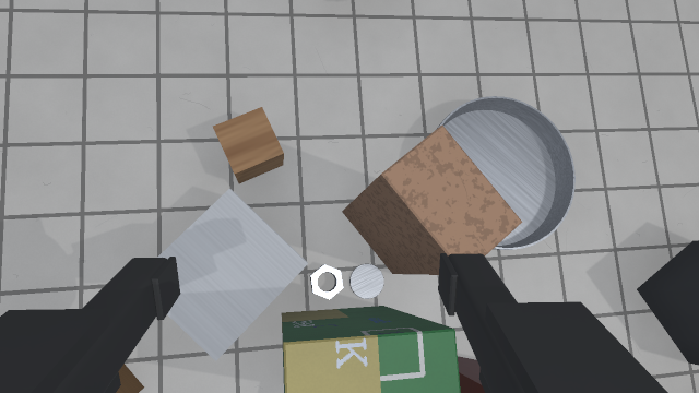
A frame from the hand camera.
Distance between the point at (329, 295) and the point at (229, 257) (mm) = 70
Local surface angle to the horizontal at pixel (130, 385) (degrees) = 90
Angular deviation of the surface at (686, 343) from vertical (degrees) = 0
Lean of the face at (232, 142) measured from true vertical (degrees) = 90
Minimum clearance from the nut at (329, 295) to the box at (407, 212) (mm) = 26
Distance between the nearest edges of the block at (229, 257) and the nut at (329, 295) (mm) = 7
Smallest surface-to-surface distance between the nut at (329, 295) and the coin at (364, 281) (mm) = 6
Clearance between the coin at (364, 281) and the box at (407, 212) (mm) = 5
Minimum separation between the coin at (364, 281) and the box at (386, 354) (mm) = 5
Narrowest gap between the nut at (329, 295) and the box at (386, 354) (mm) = 7
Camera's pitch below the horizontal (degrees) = 77
